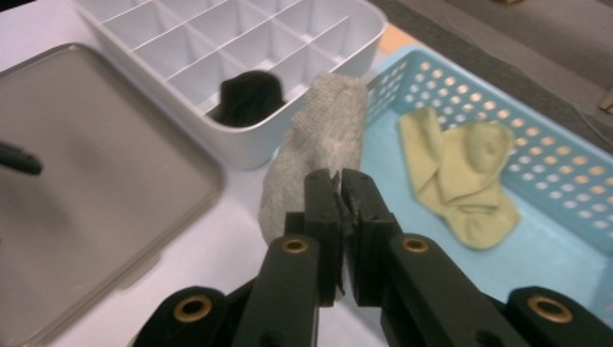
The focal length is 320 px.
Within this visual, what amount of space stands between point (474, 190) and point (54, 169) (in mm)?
428

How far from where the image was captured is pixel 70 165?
1.066 feet

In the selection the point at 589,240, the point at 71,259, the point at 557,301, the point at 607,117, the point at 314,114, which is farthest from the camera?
the point at 607,117

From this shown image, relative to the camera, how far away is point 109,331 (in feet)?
0.837

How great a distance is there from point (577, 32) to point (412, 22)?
0.823 meters

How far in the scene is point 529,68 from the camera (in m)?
1.403

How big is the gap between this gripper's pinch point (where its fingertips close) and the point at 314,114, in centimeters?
4.8

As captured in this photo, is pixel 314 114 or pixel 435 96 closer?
pixel 314 114

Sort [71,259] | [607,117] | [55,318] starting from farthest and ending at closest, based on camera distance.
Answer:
1. [607,117]
2. [71,259]
3. [55,318]

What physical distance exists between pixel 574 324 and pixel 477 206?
11.31 inches

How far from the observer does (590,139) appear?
48.38 inches

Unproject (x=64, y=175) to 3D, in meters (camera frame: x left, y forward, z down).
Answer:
(0.247, 0.319, 0.002)

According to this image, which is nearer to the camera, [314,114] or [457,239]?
[314,114]

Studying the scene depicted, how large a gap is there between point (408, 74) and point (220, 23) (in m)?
0.242

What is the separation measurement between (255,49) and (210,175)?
0.557 ft

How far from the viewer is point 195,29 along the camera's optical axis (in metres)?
0.377

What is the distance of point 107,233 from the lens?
0.293m

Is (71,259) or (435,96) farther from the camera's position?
(435,96)

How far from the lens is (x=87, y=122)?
35.1cm

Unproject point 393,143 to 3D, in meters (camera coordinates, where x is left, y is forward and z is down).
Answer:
(-0.101, 0.358, -0.034)

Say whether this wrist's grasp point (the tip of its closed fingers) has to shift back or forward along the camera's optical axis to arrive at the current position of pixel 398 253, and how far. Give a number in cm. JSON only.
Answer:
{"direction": "back", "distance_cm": 4.6}

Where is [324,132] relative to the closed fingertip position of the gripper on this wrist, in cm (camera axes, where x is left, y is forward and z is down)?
(0.1, 2.2, -2.4)

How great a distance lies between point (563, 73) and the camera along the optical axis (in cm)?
140.1

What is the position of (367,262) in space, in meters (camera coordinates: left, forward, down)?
(-0.015, 0.077, 0.022)

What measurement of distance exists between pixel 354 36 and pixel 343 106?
298 mm

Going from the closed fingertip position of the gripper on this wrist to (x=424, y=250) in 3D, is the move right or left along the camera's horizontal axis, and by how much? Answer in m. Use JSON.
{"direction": "right", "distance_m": 0.017}

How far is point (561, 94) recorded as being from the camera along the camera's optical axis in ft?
4.379
